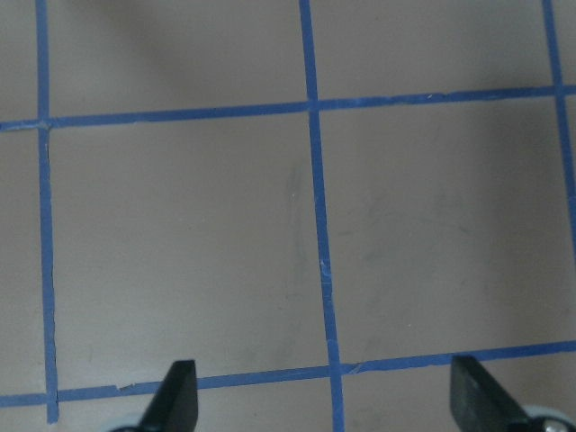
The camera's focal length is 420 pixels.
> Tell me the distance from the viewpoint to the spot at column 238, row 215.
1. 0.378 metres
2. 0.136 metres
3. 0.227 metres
1.
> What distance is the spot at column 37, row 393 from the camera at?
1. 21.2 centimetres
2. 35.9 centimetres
2.
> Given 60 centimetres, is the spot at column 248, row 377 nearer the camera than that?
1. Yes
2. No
1.
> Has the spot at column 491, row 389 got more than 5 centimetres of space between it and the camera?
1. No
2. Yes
2.
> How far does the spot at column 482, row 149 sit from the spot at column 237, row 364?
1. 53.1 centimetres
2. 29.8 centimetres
2.
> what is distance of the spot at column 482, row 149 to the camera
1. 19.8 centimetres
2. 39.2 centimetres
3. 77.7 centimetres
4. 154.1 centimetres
2.
